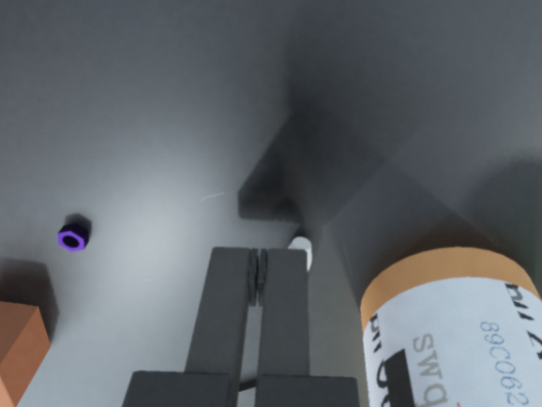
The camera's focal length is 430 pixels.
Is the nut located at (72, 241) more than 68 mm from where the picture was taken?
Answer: yes
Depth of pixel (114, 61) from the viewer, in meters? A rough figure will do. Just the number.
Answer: 0.12
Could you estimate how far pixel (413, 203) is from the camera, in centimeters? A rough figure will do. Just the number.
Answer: 15
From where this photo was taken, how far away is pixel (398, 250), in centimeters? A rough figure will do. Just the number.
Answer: 16
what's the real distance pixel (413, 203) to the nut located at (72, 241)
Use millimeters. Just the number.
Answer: 128
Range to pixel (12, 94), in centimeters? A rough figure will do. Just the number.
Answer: 13
